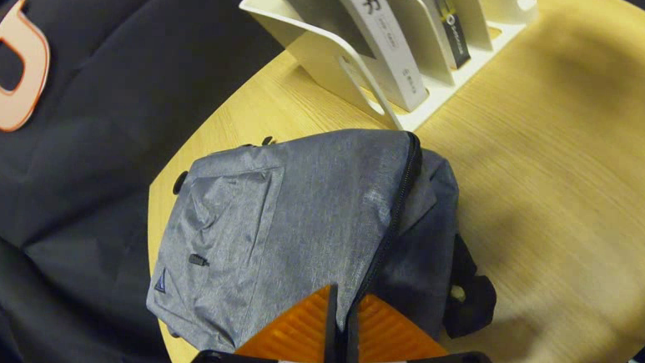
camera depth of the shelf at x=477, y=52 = 25.6 cm
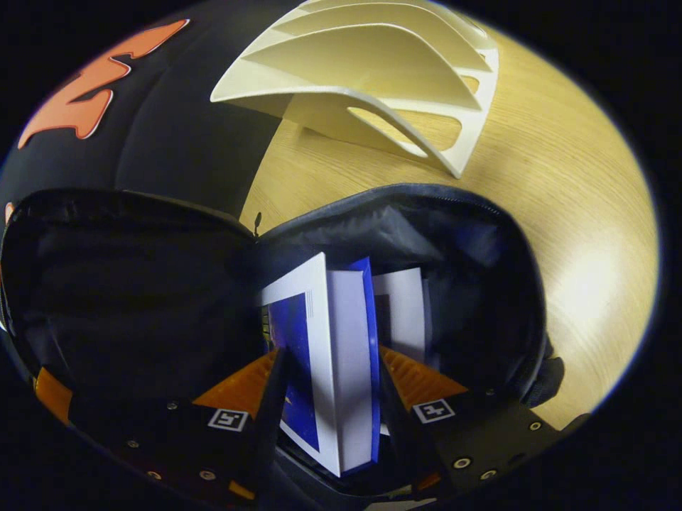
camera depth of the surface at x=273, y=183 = 48.3 cm
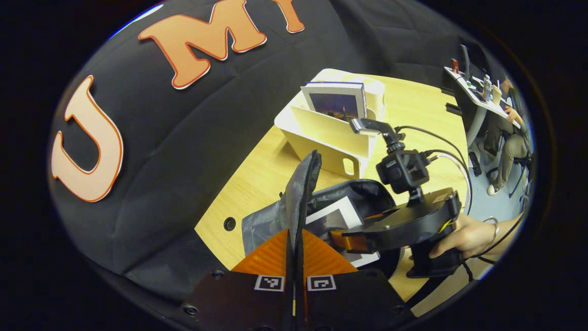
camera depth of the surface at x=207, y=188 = 53.7 cm
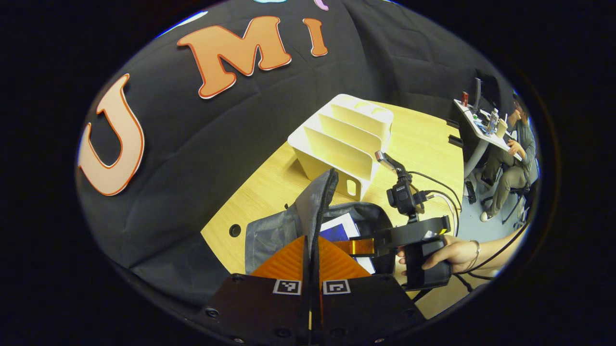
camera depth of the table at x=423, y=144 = 53.1 cm
